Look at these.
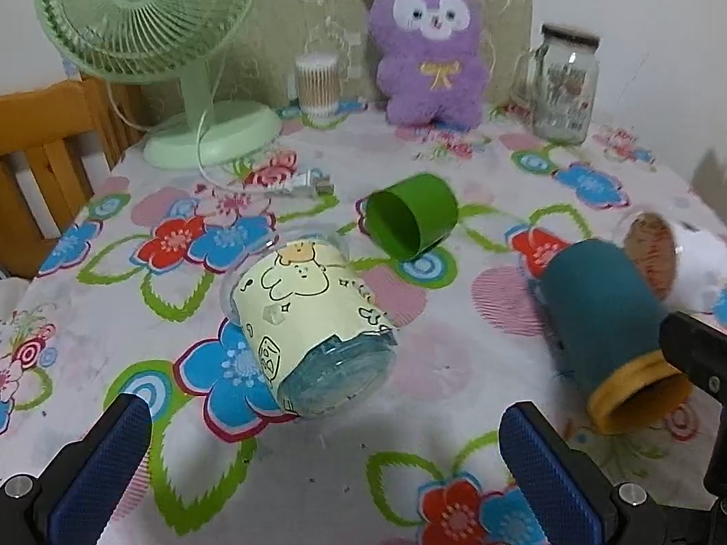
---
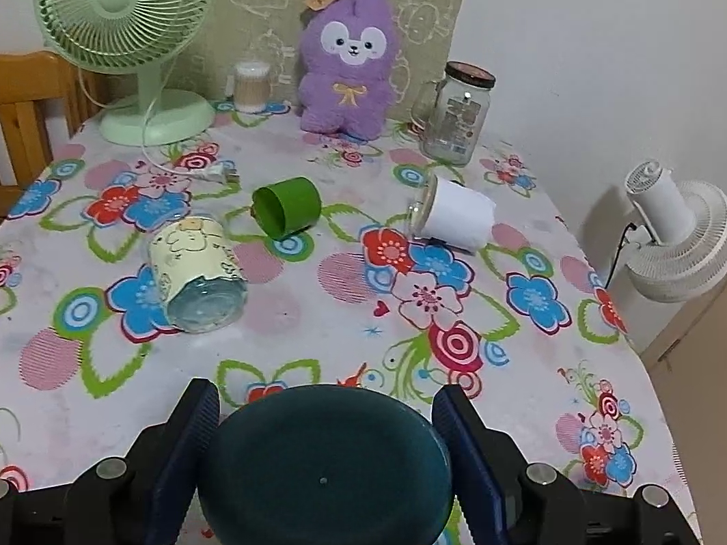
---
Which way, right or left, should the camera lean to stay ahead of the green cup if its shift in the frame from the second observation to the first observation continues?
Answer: Right
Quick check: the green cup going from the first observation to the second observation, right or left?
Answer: Left
